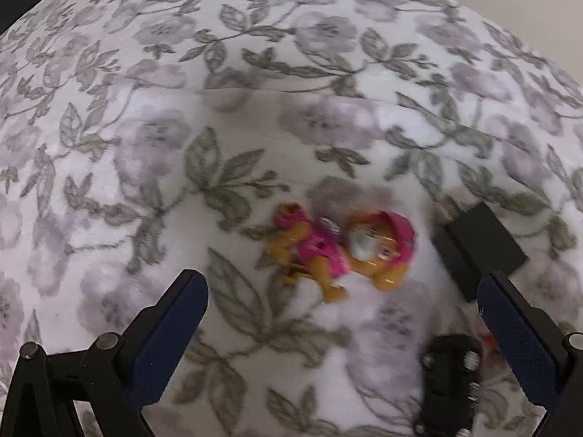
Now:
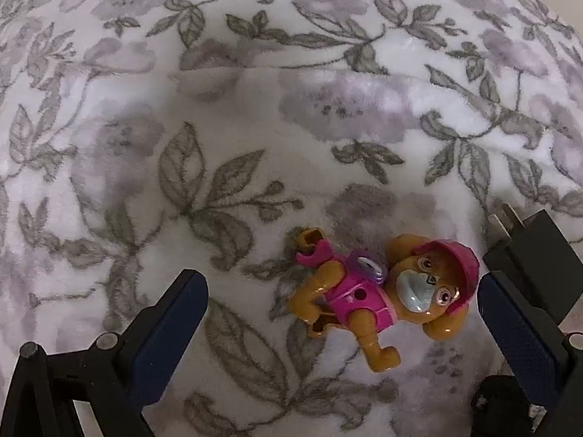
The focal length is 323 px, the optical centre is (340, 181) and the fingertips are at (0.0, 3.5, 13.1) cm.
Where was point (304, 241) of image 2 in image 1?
[285, 210]
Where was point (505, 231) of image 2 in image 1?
[450, 218]
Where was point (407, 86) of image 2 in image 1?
[376, 107]
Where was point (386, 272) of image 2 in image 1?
[342, 231]
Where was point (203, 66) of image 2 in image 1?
[223, 87]
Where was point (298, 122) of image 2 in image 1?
[290, 131]
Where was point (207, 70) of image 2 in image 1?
[226, 89]
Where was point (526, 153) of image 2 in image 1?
[477, 161]
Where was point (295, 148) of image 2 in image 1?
[286, 149]
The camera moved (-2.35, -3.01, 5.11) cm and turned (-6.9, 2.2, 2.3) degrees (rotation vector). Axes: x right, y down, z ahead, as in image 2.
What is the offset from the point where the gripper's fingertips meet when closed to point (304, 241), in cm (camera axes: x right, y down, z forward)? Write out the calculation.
Match in image 1: (285, 210)
Lens distortion: small
With the camera's turn undone = (285, 210) rotated by (6.9, -2.2, -2.3) degrees = (273, 174)
Shift in y = 174 - 241 = -67 px
Pixels from centre = 174 - 181 = -7 px
Depth = (focal length * move down - pixels from centre * move ahead) / shift = (323 * (-3.01) - (-7) * 5.11) / (-67) = (-972.23 - (-35.77)) / (-67) = -936.46 / (-67) = 14.0 cm
Right of the camera = (x - centre x) * depth / focal length = (304 - 340) * 14.0 / 323 = -1.6 cm
Down from the camera = (y - centre y) * depth / focal length = (241 - 181) * 14.0 / 323 = 2.6 cm
Offset = (right, down, depth) - fingertips = (-1.6, 2.6, 14.0) - (0.0, 3.5, 13.1) = (-1.6, -0.9, 0.9) cm
Would the fingertips close on that exact spot? maybe
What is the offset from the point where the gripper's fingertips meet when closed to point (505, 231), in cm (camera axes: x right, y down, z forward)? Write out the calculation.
Match in image 1: (450, 218)
Lens distortion: too large to triangulate
Depth by eye ≈ 14.8 cm
Right of the camera ≈ 8.4 cm
Down from the camera ≈ 2.5 cm
Offset = (right, down, depth) - fingertips = (8.4, 2.5, 14.8) - (0.0, 3.5, 13.1) = (8.4, -1.0, 1.7) cm
Would the fingertips close on that exact spot? no
